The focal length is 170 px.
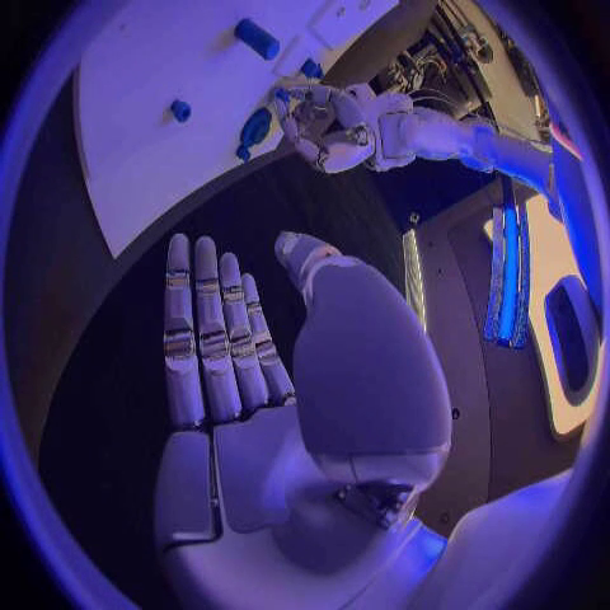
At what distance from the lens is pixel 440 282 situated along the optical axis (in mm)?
1946

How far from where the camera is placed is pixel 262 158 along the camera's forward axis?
1.242 ft

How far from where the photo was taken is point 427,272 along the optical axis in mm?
2175

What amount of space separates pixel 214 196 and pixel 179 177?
0.443 feet

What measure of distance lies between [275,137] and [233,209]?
0.161m

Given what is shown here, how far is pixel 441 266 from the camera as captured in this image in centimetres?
198.7

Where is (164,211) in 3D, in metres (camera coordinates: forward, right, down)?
(0.176, -0.186, -0.101)

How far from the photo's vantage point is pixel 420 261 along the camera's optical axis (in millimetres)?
2355

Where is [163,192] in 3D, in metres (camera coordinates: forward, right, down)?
(0.149, -0.166, -0.108)

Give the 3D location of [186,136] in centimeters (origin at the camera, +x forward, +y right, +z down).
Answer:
(12.2, -12.0, -14.1)

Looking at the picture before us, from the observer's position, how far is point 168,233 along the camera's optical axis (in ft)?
0.706

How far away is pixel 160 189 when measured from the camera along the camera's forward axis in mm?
142

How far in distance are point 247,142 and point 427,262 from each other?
2.905m

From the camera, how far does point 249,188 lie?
366mm

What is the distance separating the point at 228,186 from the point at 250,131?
13.7 cm

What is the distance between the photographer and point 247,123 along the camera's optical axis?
0.190 metres
